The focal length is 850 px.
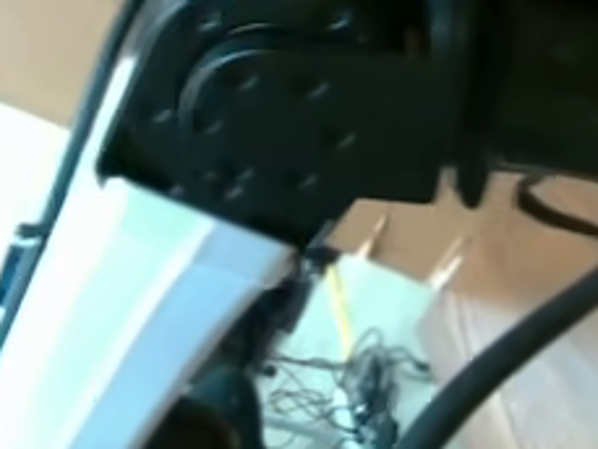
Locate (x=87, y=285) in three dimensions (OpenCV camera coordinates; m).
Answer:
(-0.058, 0.017, 0.236)

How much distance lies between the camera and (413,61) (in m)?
0.17

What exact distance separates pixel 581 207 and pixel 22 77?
585mm

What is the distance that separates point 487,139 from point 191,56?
0.216ft

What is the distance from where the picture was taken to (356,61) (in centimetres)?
16.7

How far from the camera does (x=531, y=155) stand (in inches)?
7.51

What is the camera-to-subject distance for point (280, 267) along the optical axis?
218 mm

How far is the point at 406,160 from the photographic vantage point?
18.3cm

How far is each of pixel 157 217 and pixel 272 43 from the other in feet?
0.20

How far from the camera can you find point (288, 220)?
20.2cm

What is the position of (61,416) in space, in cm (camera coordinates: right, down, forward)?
(-7.8, 6.4, 28.0)

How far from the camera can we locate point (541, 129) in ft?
0.61

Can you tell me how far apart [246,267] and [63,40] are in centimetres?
74.5

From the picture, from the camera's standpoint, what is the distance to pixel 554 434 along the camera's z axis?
28.30 inches

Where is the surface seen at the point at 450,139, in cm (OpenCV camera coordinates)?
(3.2, -1.8, 17.9)

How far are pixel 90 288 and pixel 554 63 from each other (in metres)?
0.14

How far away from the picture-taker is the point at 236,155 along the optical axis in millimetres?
187
